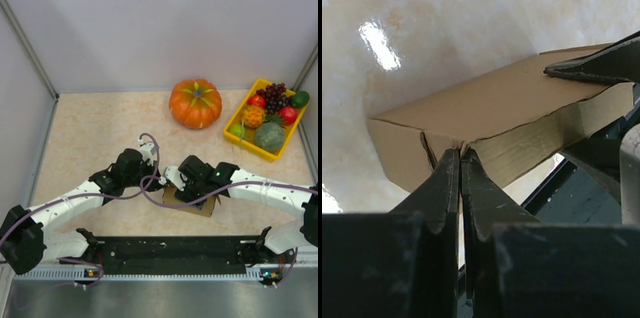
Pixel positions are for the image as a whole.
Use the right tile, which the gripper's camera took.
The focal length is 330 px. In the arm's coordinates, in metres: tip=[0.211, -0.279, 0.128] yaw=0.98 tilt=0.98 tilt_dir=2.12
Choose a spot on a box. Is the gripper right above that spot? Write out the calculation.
Box: at (498, 102)
Going straight down, the gripper lands at: (461, 157)
Error right in the picture ~ 0.043 m
Error up in the picture ~ 0.026 m
Picture right, in the arm's axes = (cos(yaw), sin(yaw)) = (cos(0.98), sin(0.98)) = (0.557, 0.830)
Picture up, in the arm's axes = (-sin(yaw), cos(yaw)) = (-0.830, 0.557)
Move = error right * picture right + error up * picture up = 0.043 * (0.557, 0.830) + 0.026 * (-0.830, 0.557) = (0.002, 0.050) m
Target = tip + move = (0.211, -0.279) + (0.002, 0.050) = (0.213, -0.229) m
Length of the move = sqrt(0.002**2 + 0.050**2) = 0.050 m
Lined up (within 0.02 m)? 0.050 >= 0.02, so no
